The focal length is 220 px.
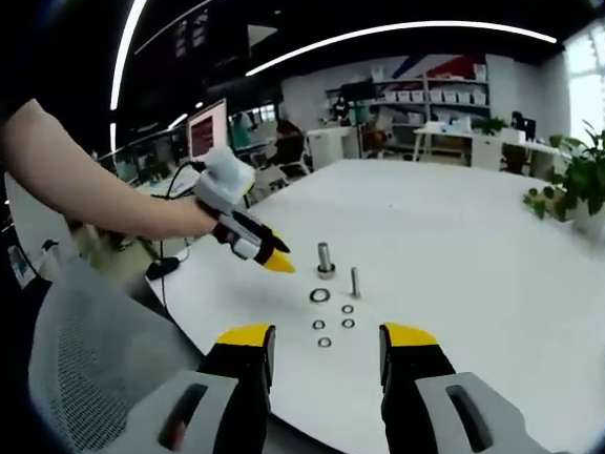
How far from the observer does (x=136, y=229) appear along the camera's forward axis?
0.220 m

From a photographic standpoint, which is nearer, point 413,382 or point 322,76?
point 413,382

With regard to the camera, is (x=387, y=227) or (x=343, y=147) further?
(x=343, y=147)

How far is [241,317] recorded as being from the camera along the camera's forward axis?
355 mm

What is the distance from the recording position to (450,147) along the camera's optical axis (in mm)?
3770

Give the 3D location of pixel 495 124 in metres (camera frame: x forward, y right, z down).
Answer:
(2.000, 2.710, -1.491)

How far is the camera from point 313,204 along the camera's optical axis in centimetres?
74.4

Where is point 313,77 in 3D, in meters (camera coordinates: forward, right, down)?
(5.326, 0.234, -4.301)

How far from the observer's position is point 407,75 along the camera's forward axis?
4.018 m

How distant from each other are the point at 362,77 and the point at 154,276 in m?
6.115

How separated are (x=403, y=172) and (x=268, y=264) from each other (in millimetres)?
834

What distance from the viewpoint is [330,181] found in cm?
94.6

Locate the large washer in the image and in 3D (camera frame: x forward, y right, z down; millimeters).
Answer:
(319, 294), at (374, 29, 118)

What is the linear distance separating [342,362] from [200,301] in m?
0.309

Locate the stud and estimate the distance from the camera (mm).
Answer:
(325,259), 394 mm

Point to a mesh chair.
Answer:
[91,345]

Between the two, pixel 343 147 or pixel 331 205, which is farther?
pixel 343 147

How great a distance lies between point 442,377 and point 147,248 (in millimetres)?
3251

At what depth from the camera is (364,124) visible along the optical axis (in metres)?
3.952

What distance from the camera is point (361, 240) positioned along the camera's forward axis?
1.637 ft
